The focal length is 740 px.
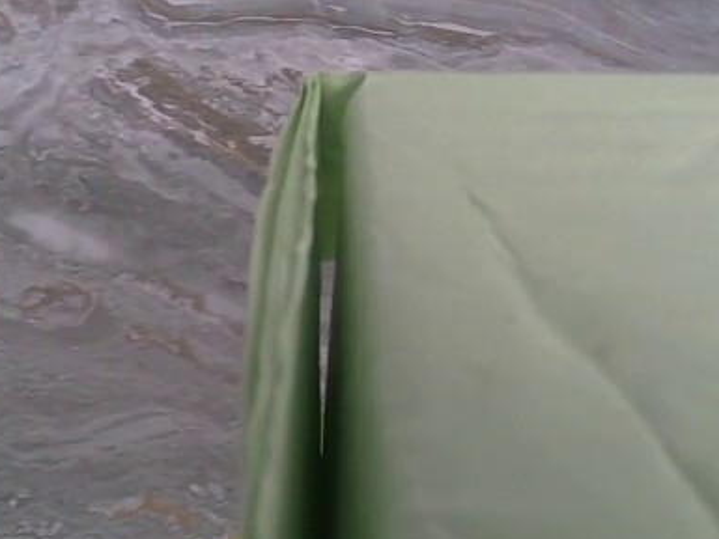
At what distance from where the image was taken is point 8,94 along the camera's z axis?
255 millimetres

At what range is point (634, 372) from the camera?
6.0 cm

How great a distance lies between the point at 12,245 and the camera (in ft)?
0.73

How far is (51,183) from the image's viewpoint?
0.791 ft

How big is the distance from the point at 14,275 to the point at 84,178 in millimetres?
47

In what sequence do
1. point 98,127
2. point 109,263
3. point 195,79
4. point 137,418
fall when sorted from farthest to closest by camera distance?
1. point 195,79
2. point 98,127
3. point 109,263
4. point 137,418

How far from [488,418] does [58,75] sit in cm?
26.1

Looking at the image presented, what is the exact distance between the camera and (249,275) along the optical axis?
25.4 cm

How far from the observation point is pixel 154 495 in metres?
0.20

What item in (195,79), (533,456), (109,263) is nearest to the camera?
(533,456)

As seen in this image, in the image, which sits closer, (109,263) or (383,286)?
(383,286)

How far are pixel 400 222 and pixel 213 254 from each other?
0.636 feet

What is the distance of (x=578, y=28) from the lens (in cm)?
47.6

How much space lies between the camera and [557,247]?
6.6 centimetres

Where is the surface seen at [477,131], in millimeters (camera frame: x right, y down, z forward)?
(12, -14, 74)

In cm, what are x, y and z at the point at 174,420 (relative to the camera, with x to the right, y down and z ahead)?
(-5.5, 4.5, 21.2)

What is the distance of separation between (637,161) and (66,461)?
0.562ft

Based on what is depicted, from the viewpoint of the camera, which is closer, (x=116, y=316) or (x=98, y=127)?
(x=116, y=316)

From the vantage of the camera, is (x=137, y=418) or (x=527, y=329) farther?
(x=137, y=418)

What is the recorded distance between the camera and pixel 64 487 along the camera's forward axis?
0.616ft

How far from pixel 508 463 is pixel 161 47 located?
286 millimetres

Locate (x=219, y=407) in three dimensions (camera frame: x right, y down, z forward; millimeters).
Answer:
(-43, 42, 221)
